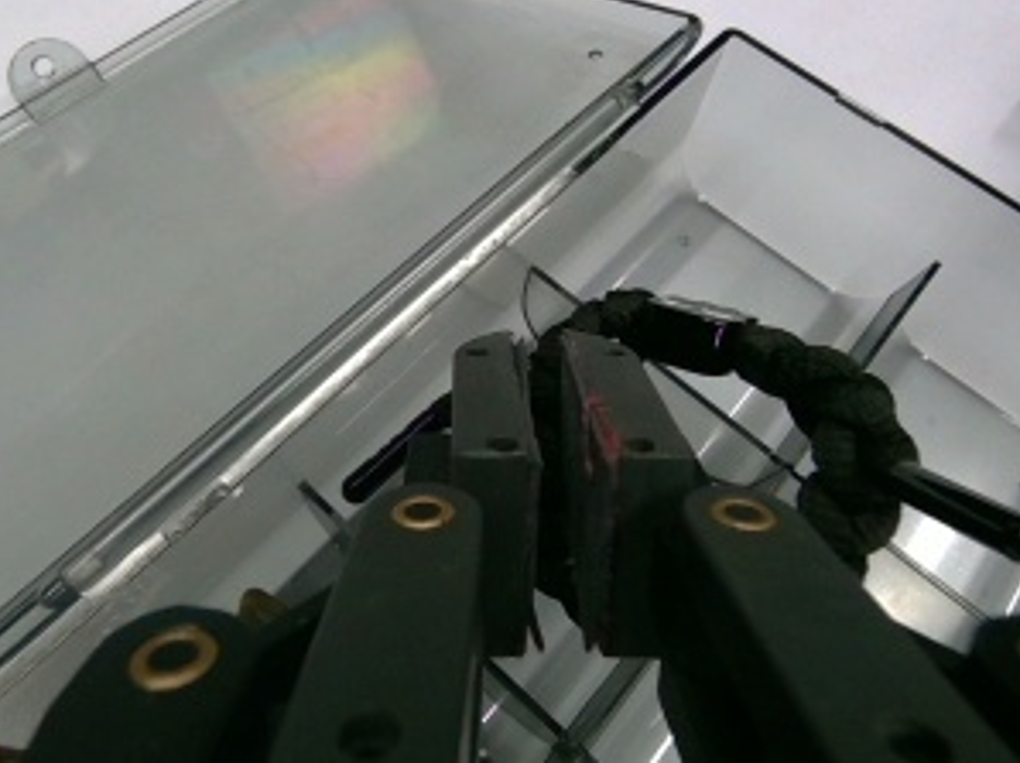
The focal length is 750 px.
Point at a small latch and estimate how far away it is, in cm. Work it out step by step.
Position in the image: (56, 76)
Endpoints: (14, 96), (82, 55)
Size in the image = sqrt((82 - 14)^2 + (96 - 55)^2) = 79 px
Real size: about 2.0 cm
Distance = focal length * real size / size in the image = 750 * 2.0 / 79 = 19.0 cm
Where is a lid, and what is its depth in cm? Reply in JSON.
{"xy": [49, 337], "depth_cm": 15.7}
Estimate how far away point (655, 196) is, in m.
0.180
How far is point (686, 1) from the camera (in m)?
0.217
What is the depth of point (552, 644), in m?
0.133
